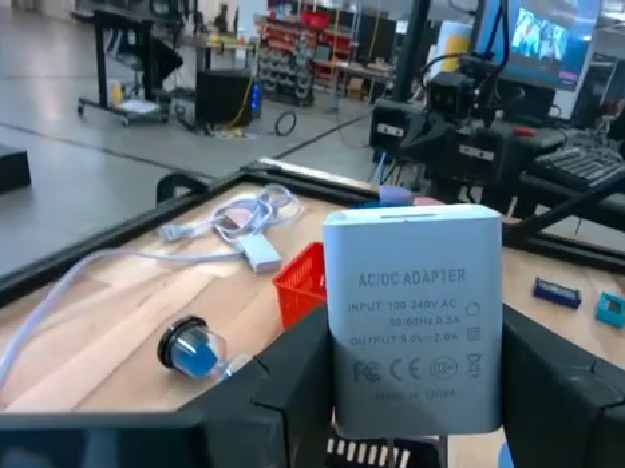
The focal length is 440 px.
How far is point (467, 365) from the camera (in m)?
0.086
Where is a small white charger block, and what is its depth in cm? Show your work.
Location: (412, 256)
Edges: (329, 324), (500, 318)
Span in the image = √((500 - 329)² + (324 - 318)²) = 171 px
True span ≈ 3.4 cm
Depth = focal length × true span / span in the image = 440 × 3.4 / 171 = 8.7 cm
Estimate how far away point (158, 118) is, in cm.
424.6
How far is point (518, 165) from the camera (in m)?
1.036
